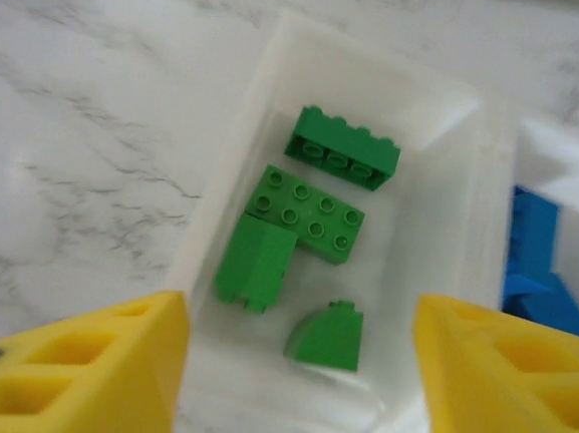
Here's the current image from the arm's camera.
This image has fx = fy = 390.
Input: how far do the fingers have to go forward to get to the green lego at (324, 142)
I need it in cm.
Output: roughly 14.1 cm
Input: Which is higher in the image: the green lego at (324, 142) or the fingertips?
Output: the green lego at (324, 142)
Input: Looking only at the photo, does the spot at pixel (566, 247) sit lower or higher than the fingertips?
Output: higher
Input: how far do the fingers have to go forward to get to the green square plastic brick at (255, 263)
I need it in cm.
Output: roughly 8.2 cm
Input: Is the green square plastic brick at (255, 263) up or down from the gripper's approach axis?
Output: down
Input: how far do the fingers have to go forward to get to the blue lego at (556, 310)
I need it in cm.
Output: roughly 9.3 cm
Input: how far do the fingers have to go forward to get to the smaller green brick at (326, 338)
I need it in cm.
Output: roughly 6.6 cm
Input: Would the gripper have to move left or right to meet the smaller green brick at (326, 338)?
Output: right
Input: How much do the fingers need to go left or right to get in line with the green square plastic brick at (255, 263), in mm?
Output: left 23 mm
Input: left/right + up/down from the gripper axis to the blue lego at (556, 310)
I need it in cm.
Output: right 14.4 cm, down 9.5 cm
